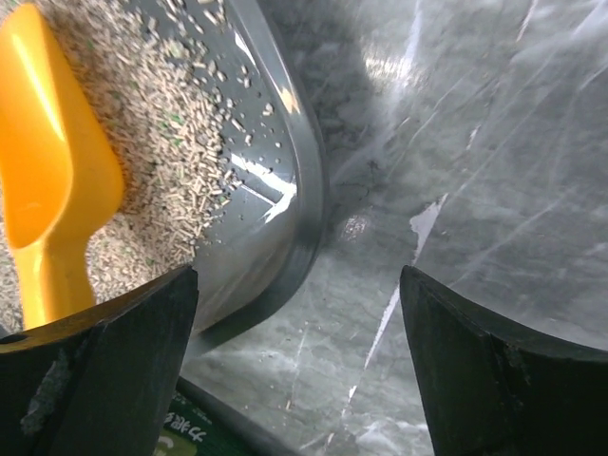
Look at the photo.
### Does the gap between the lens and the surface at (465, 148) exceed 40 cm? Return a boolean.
False

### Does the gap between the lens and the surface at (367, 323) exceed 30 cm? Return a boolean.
False

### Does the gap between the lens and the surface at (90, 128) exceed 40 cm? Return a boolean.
False

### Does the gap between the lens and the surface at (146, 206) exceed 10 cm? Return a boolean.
True

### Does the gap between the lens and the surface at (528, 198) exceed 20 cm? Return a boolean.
False

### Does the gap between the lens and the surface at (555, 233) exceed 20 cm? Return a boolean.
False

